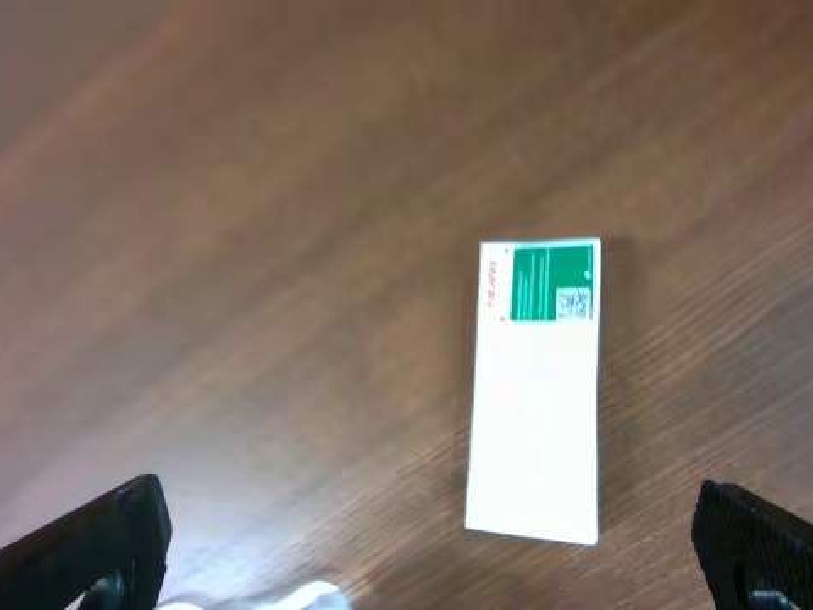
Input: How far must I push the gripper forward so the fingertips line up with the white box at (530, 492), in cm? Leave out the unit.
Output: 9.3
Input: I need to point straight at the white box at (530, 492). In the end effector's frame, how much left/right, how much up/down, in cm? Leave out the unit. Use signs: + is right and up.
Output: 3.3, -8.5
